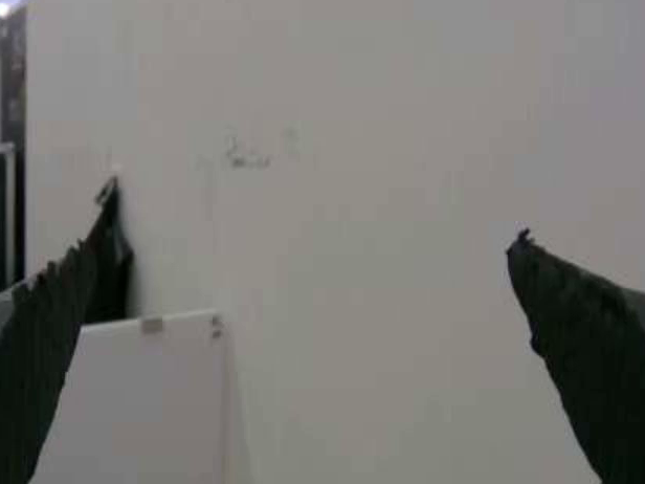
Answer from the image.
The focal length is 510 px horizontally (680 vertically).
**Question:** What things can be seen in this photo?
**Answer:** There are two dark gripper fingers, a large pale wall-like surface with dark smudges, a smaller white panel, and some dark blurry items at the left edge.

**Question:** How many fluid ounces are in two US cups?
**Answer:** There are 16 US fluid ounces in two US cups.

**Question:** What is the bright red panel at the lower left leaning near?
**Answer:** The panel at the lower left is white, not bright red, and it is in front of a larger pale surface.

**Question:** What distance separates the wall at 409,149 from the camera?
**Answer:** 797 mm

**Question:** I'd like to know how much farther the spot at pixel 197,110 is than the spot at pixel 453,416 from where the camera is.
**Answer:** 393 mm

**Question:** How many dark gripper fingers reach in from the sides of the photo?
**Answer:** Two dark gripper fingers reach in, one from each side.

